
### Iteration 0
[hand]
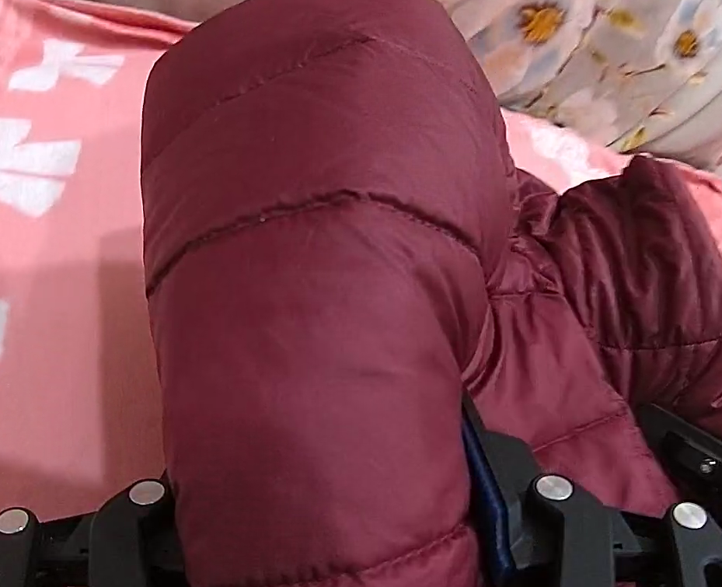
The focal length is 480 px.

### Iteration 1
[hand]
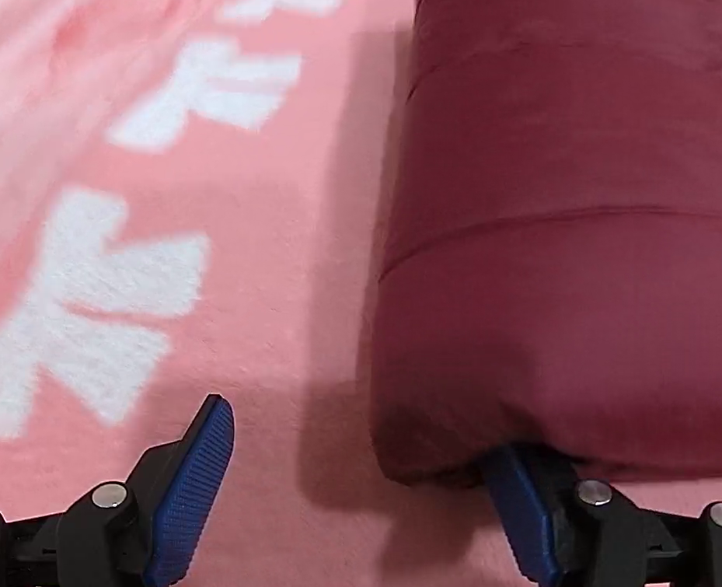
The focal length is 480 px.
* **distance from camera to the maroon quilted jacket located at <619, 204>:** 8.4 centimeters
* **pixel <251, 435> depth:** 13.1 centimeters
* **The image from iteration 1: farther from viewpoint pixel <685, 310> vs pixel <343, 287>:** Pixel <343, 287>
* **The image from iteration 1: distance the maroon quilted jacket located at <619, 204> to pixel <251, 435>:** 11.2 centimeters
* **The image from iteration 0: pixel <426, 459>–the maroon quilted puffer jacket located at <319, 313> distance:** 3.0 centimeters
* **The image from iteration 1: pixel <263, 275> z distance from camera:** 16.5 centimeters
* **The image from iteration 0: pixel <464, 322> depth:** 10.0 centimeters
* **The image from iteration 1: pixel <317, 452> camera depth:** 12.8 centimeters
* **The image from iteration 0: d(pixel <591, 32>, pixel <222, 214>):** 62.2 centimeters
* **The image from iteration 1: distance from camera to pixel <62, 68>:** 28.0 centimeters
